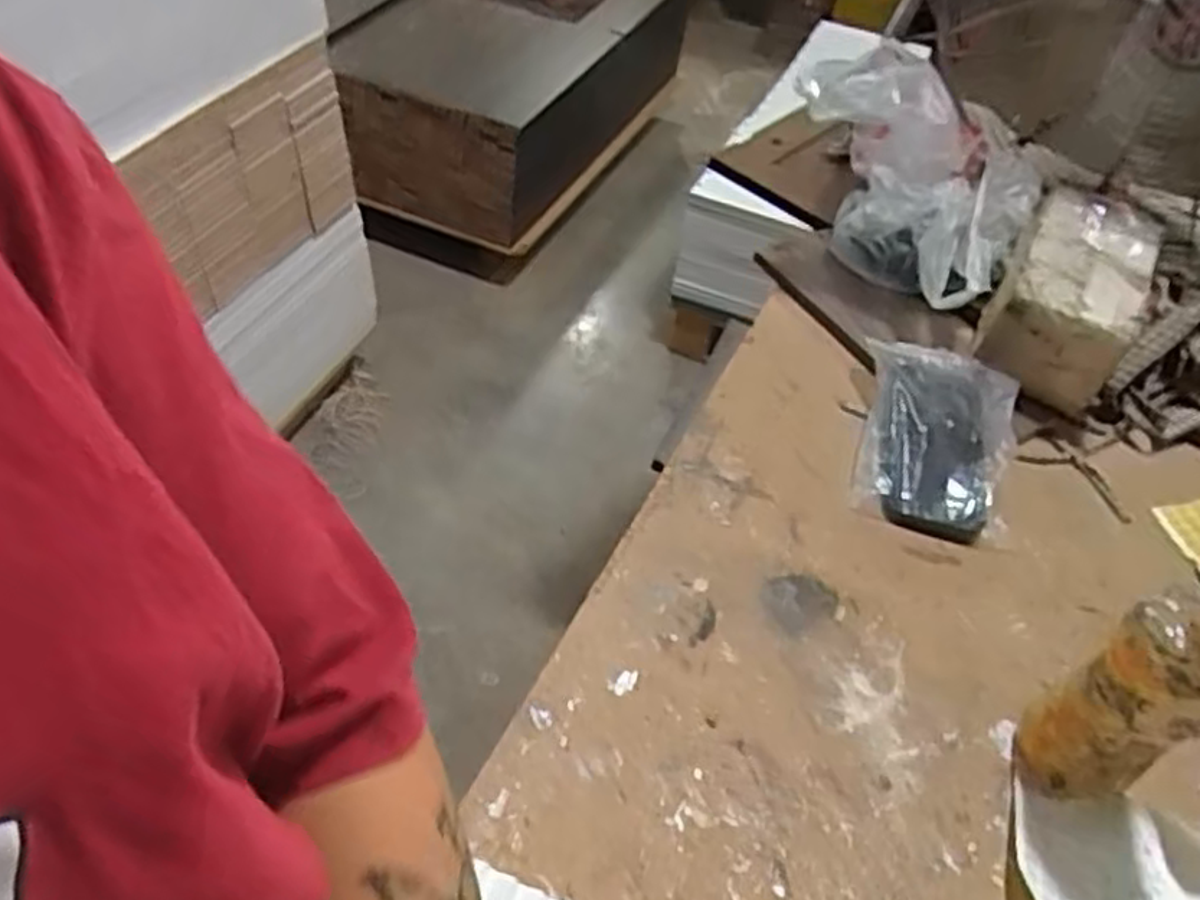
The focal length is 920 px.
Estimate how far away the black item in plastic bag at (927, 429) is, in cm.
78.6
